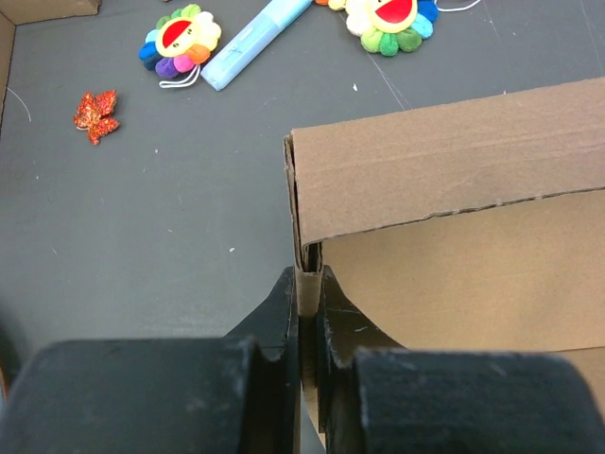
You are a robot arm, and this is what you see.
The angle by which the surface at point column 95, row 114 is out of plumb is 79 degrees.
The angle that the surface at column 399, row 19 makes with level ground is 20 degrees.
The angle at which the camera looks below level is 75 degrees.
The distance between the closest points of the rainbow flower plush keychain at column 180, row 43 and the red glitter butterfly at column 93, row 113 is 0.032m.
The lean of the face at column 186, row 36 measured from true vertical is 87 degrees.
